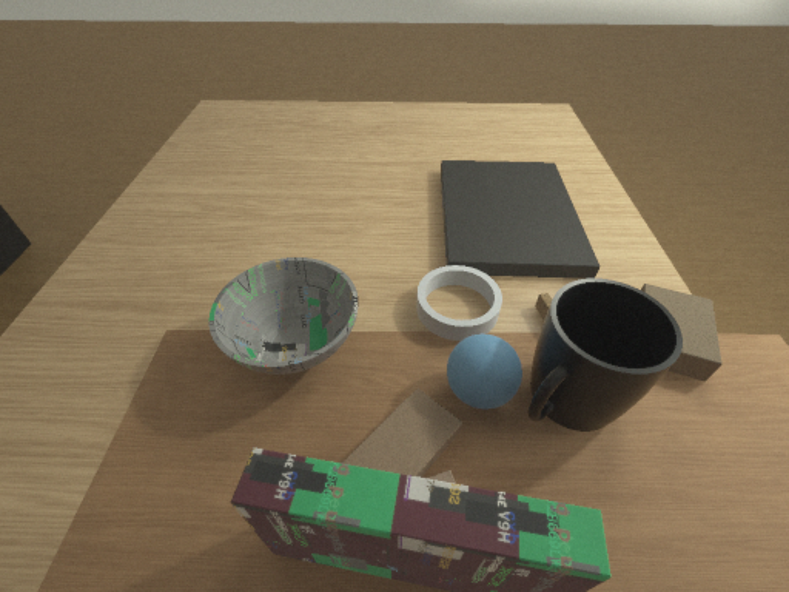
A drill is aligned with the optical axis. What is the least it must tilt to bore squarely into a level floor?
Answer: ~44 degrees
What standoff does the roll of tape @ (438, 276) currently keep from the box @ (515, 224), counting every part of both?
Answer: ~0.9 centimetres
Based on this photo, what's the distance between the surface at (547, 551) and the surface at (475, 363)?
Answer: ~15.8 centimetres
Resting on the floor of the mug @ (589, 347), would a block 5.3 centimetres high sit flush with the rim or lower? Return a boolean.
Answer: true
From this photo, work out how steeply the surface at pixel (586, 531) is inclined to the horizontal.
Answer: ~0 degrees
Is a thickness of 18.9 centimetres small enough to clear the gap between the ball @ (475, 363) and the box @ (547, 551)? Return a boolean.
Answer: false
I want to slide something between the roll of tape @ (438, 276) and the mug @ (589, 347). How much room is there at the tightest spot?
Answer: ~5.7 centimetres
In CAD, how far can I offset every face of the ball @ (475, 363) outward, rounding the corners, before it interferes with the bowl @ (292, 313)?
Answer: ~9.2 centimetres
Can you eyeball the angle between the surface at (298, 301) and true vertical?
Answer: ~41 degrees
